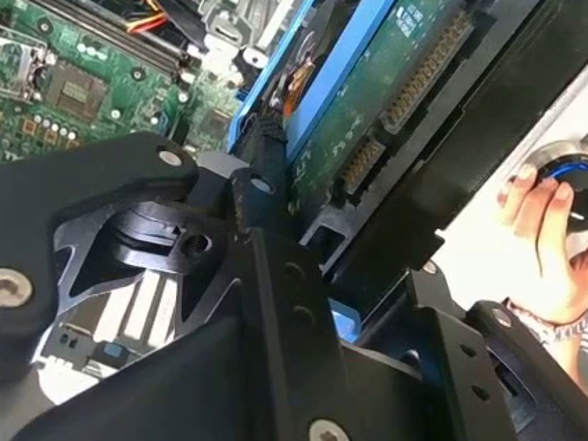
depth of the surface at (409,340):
11 cm
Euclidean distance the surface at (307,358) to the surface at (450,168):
5 cm
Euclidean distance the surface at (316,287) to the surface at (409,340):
3 cm
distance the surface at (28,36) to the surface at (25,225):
38 cm
